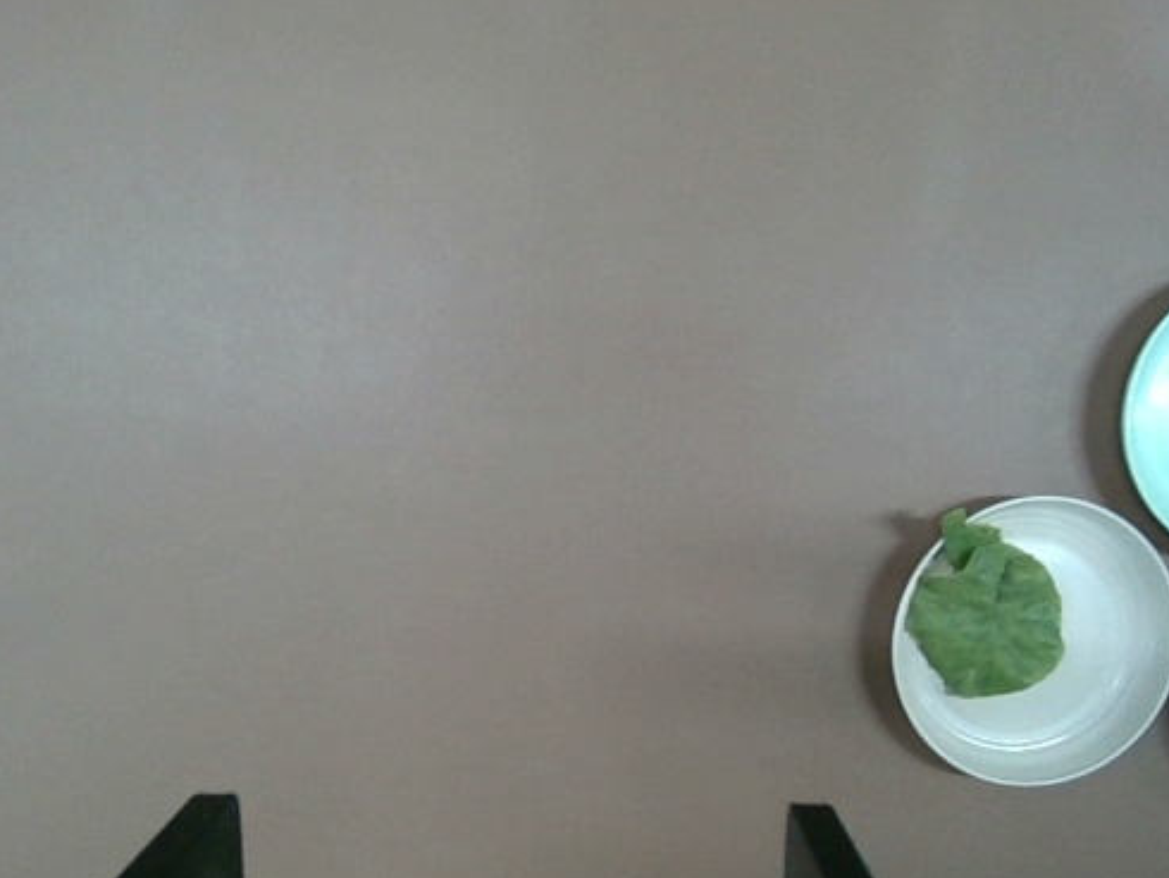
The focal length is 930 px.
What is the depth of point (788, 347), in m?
0.614
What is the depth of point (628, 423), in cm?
61.5
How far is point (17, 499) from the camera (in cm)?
60.5
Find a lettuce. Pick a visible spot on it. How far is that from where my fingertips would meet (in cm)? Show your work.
Where the fingertips would meet: at (514, 849), depth ≈ 16.4 cm
Lettuce: at (986, 614), depth ≈ 61.4 cm
Ahead = object depth - fingertip depth = 61.4 - 16.4 = 45.0 cm
Right of the fingertips ≈ 28.6 cm
Down from the fingertips ≈ 1.4 cm
Straight-line distance = sqrt(ahead^2 + right^2 + down^2) = sqrt(45.0^2 + 28.6^2 + 1.4^2) = 53.3 cm
